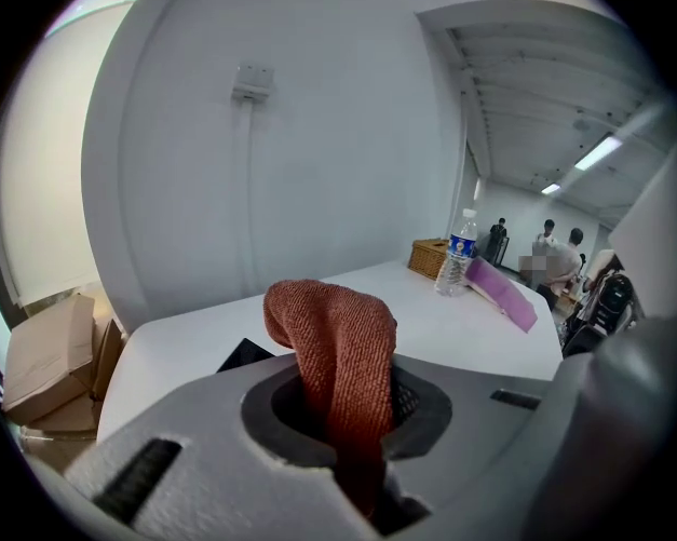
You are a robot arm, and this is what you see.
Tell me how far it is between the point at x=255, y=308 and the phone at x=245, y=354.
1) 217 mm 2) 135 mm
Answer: 1) 217 mm
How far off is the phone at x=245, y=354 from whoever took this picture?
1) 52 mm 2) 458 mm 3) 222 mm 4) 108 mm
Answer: 4) 108 mm
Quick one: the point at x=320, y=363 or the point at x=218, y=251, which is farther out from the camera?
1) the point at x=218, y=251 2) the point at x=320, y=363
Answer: 1) the point at x=218, y=251
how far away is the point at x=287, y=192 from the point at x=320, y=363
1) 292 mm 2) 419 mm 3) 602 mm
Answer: 2) 419 mm
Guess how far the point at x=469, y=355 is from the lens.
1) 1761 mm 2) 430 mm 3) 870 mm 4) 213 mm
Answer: 4) 213 mm
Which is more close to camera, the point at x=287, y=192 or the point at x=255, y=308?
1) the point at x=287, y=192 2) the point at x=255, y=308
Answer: 2) the point at x=255, y=308
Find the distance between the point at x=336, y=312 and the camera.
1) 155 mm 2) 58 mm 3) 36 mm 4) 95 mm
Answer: 4) 95 mm
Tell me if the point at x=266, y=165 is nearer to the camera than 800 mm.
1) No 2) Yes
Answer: 2) Yes
